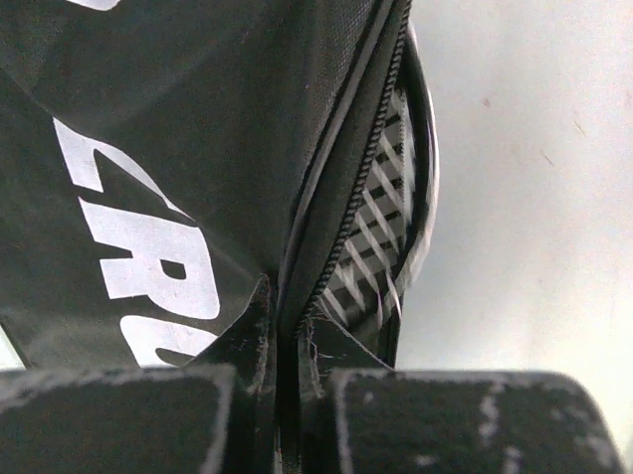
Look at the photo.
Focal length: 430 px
Camera-to-surface at x=324, y=318 range?
a: 22 centimetres
b: 5 centimetres
c: 3 centimetres
d: 11 centimetres

d

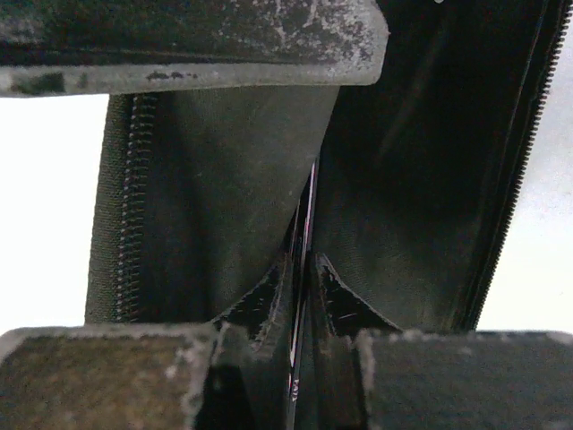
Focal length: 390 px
Camera-to-surface at x=77, y=168 range?
a: 81 centimetres
b: 137 centimetres
c: 48 centimetres
d: 29 centimetres

d

